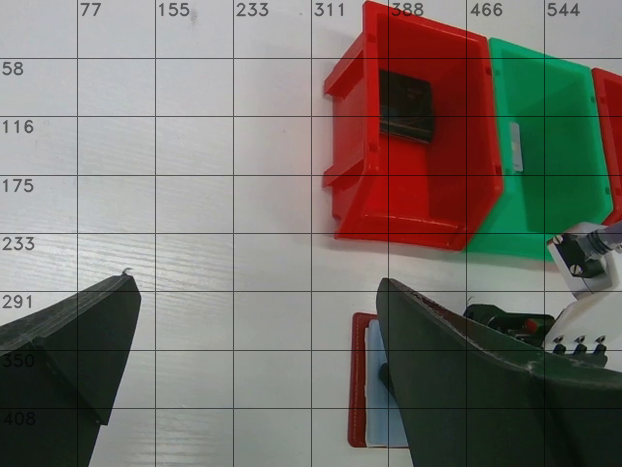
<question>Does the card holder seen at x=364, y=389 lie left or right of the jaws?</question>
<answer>Right.</answer>
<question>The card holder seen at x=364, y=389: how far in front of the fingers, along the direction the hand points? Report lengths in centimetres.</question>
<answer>3.8 centimetres.</answer>
